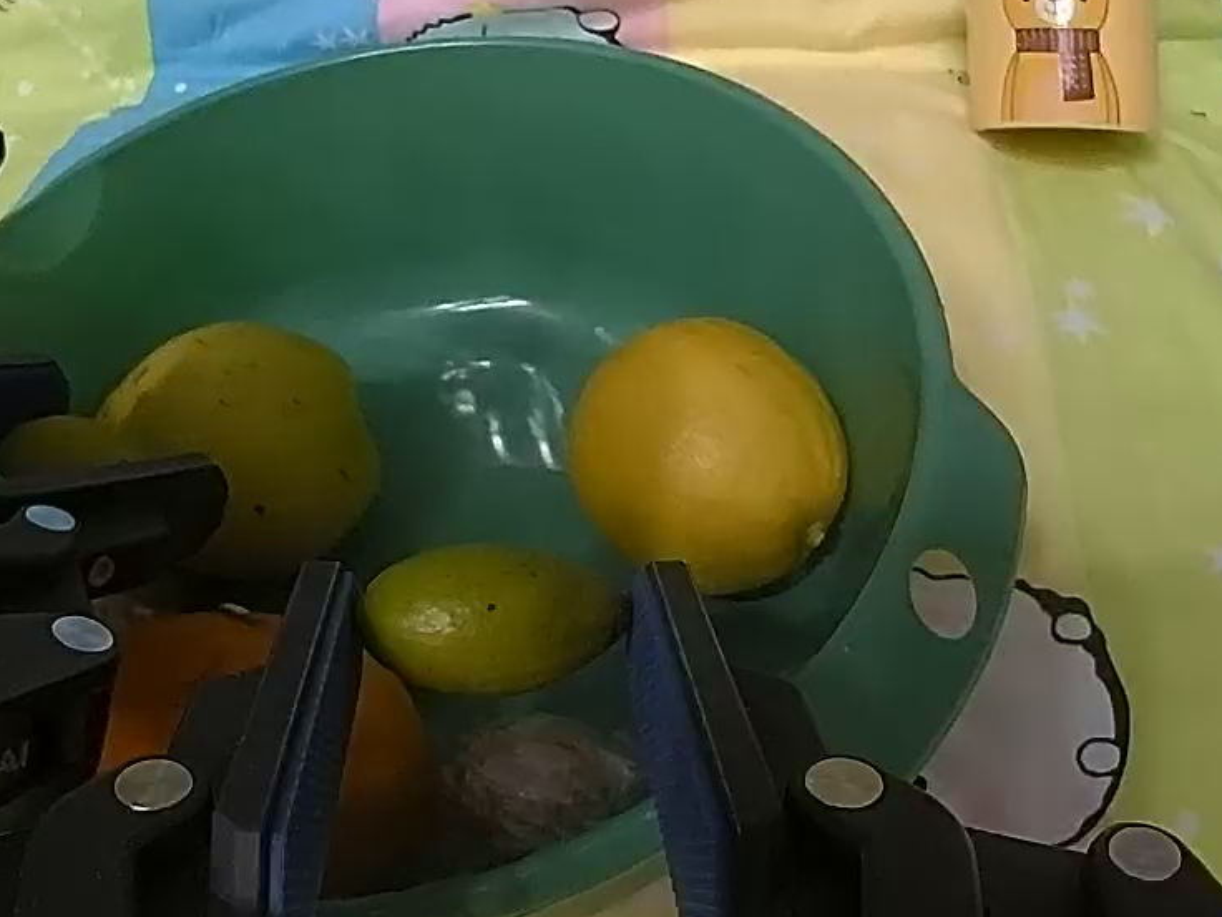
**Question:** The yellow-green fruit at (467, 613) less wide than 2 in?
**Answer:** yep

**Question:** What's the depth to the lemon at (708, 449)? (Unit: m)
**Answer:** It's about 0.184 m away.

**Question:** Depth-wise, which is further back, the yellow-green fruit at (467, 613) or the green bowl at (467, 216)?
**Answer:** My answer is the green bowl.

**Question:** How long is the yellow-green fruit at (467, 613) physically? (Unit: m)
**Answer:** I'd say 0.029 m.

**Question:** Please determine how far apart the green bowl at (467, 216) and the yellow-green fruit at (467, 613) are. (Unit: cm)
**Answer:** Around 16.0 cm, point to point.

